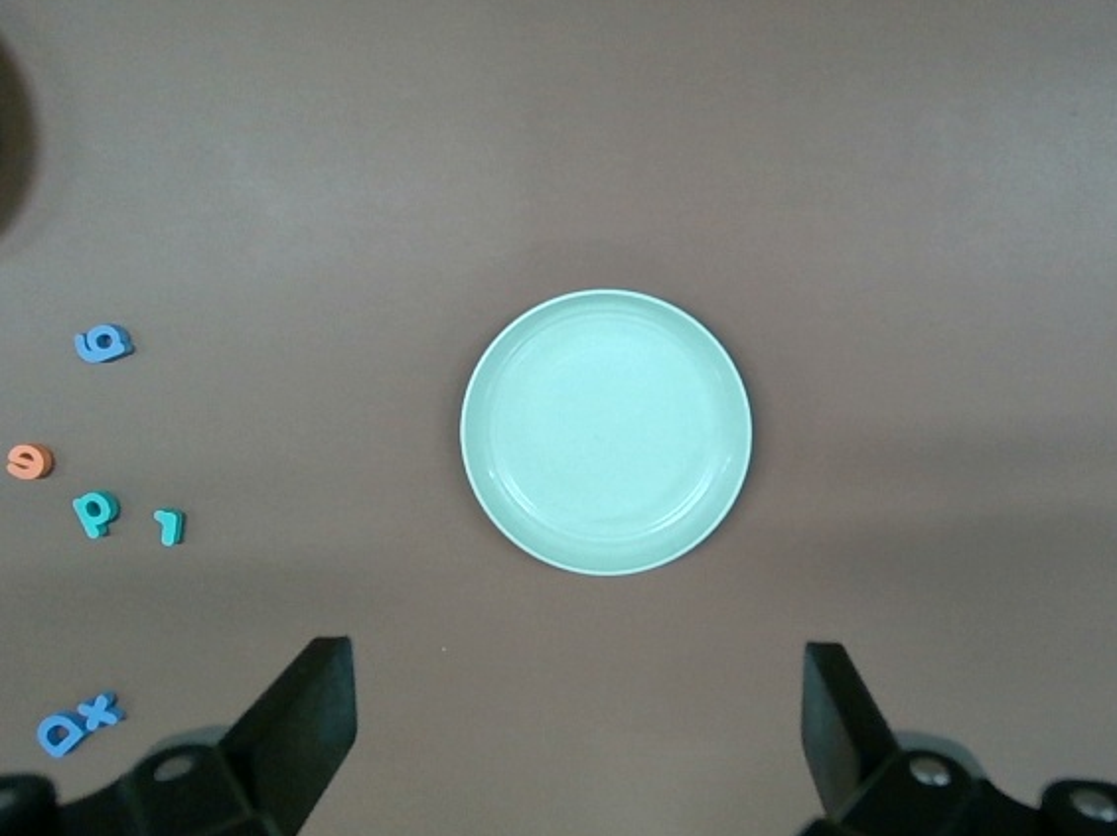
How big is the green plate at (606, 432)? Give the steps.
Physical size ≈ 19.8 cm
Edge pixels: (462, 432), (750, 432)
Size in pixels = 750 − 462 = 288 px
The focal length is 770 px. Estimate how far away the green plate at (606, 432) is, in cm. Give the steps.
Distance = focal length × physical size ÷ size in pixels = 770 × 19.8 ÷ 288 = 52.9 cm
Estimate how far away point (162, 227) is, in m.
0.531
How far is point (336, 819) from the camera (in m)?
0.586
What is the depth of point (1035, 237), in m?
0.529
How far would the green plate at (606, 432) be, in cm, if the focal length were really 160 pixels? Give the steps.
Distance = focal length × physical size ÷ size in pixels = 160 × 19.8 ÷ 288 = 11.0 cm
